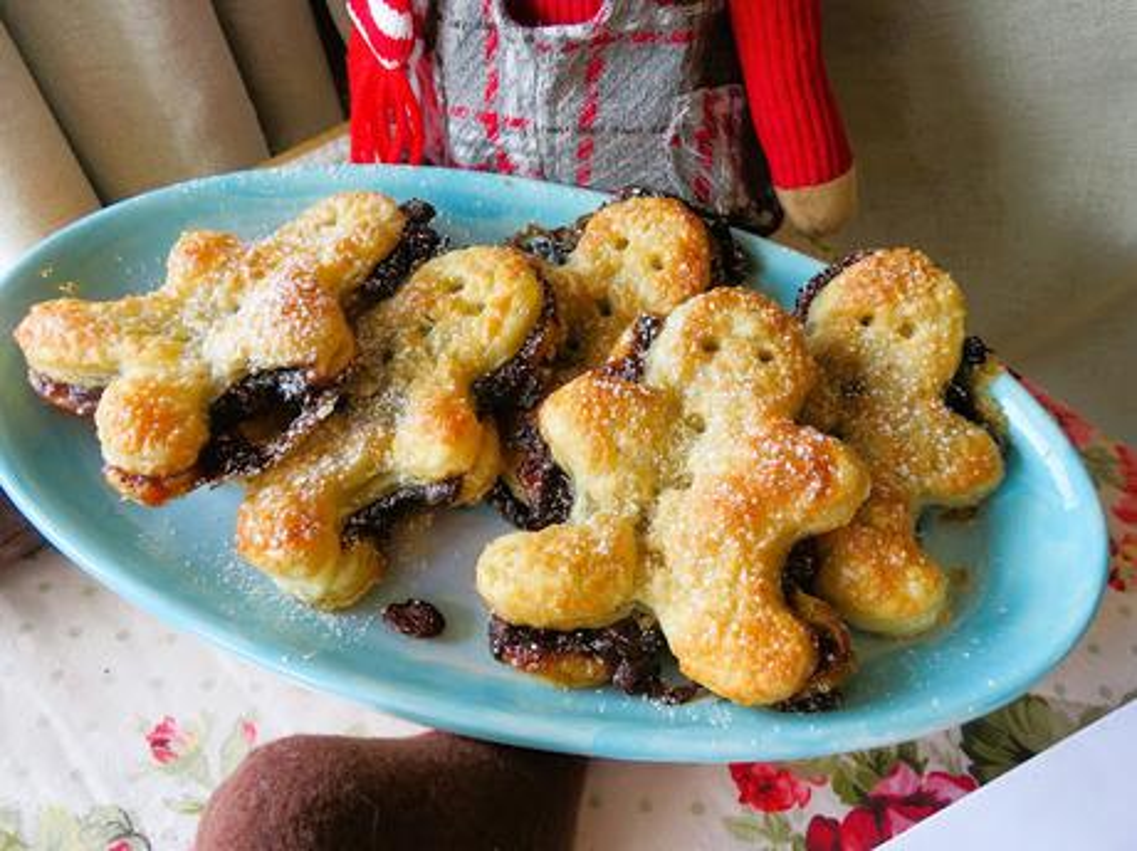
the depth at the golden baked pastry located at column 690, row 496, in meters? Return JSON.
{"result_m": 0.390}
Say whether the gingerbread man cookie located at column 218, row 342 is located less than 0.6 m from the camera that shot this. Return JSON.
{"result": true}
